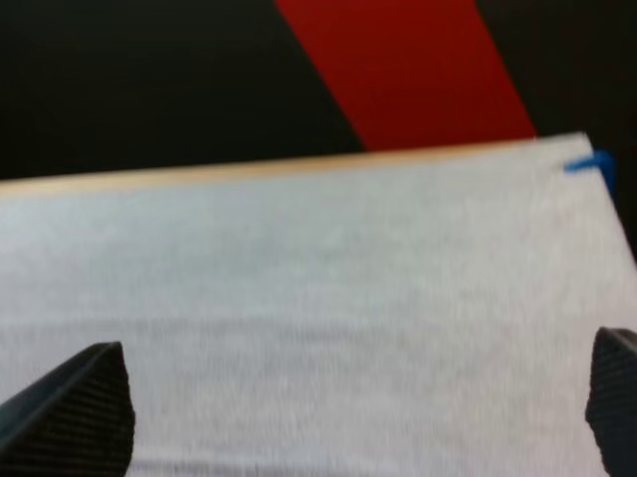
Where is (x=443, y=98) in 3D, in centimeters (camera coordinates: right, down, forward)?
(18.0, -22.8, 93.1)

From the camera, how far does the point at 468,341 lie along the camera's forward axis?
0.513m

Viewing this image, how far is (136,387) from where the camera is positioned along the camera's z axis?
540 mm

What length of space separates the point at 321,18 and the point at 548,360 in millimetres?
634

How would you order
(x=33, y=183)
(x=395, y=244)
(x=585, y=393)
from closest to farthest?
(x=585, y=393) → (x=395, y=244) → (x=33, y=183)

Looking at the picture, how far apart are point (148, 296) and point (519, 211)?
40.4cm

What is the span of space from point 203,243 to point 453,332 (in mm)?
320

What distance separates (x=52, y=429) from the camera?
0.254 ft

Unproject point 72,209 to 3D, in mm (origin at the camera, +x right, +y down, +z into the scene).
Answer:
(-345, -53, 830)

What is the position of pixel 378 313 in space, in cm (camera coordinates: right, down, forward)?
(4.9, 6.1, 56.0)

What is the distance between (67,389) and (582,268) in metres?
0.549

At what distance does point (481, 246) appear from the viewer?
2.006 ft

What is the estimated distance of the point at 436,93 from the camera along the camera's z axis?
929mm

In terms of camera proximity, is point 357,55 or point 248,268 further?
point 357,55

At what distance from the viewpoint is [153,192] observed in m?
0.828

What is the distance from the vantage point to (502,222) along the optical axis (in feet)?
2.096

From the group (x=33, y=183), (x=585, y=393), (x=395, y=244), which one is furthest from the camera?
(x=33, y=183)

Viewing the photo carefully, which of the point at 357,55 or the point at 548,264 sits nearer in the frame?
the point at 548,264

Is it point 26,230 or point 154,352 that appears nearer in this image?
point 154,352

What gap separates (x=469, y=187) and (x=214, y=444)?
16.00 inches

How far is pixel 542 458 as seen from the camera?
0.417 m

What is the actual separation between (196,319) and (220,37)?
0.547m

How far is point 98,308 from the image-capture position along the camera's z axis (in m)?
0.644
